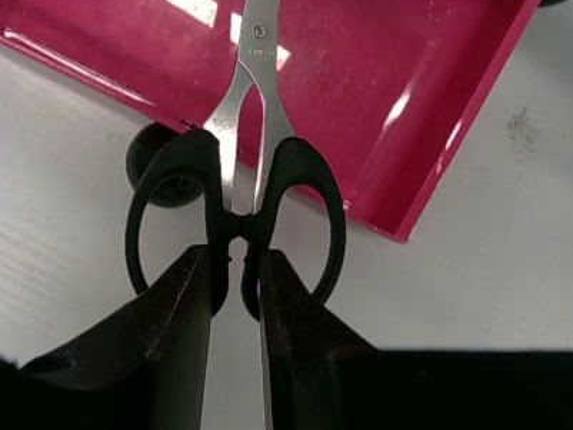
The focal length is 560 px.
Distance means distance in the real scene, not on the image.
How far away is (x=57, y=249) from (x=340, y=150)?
0.381 ft

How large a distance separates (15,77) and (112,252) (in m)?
0.074

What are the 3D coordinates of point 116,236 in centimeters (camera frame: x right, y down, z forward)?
(-6.6, 0.8, 21.3)

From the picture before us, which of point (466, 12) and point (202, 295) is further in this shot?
point (466, 12)

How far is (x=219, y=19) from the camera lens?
0.205 metres

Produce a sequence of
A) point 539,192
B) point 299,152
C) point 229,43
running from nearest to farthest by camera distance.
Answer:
point 299,152 → point 229,43 → point 539,192

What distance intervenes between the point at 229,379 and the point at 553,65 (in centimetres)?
19.5

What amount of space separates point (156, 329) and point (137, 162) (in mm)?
112

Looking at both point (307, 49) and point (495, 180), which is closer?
point (307, 49)

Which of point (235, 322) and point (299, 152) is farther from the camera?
point (235, 322)

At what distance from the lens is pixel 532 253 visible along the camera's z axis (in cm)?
25.9

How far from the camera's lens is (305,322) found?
0.093m

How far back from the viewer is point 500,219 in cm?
25.2

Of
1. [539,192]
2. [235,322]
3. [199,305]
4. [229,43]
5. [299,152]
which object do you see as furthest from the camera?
[539,192]

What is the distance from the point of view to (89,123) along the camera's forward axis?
0.205 metres

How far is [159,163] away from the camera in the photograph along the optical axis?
0.448 feet

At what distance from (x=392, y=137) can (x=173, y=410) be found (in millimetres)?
164

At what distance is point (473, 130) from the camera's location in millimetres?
243

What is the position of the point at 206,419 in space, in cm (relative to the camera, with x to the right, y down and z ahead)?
(-3.4, 8.5, 23.3)

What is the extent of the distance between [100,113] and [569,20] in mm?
203

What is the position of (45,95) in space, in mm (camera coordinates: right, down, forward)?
(-89, -44, 199)

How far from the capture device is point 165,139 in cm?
19.1

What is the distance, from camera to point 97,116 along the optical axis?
20.5 cm
